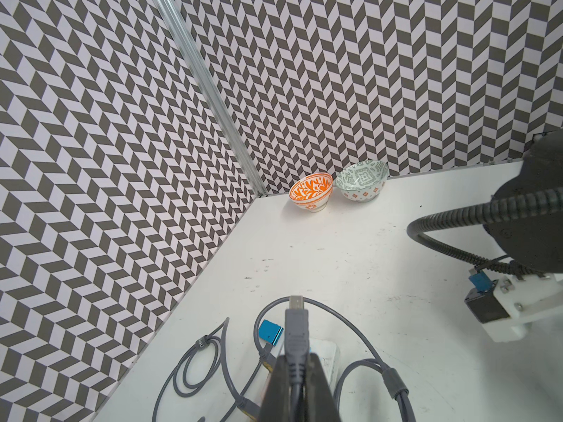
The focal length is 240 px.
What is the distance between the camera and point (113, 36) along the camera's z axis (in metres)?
0.495

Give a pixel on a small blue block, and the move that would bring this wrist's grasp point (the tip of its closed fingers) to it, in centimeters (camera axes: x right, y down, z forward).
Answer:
(270, 331), offset (-1.8, 12.7, 27.9)

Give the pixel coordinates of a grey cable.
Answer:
(343, 318)

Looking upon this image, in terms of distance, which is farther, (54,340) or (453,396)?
(54,340)

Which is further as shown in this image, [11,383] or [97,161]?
[97,161]

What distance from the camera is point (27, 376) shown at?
1.149 feet

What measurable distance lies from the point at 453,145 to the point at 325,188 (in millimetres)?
294

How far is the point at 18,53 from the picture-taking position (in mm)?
385

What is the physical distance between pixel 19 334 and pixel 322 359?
0.448 meters

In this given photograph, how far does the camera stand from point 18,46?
386mm

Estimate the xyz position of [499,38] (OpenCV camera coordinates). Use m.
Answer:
(0.374, -0.279, 0.419)

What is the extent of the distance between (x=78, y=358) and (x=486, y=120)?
2.882 ft

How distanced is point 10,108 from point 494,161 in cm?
88.7

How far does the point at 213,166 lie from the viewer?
0.677 metres

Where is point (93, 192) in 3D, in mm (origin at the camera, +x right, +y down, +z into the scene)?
(-345, -30, 445)

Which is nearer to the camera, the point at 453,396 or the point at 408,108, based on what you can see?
the point at 453,396

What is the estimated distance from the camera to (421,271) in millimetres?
358

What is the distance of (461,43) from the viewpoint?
442 millimetres

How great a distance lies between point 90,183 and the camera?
442mm
